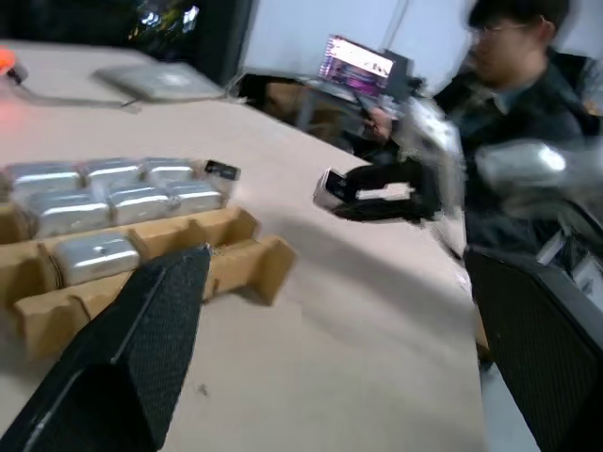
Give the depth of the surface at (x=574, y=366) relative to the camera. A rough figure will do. 6 centimetres.
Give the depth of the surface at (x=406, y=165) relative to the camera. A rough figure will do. 34 centimetres.
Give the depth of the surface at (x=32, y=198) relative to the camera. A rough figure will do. 23 centimetres.
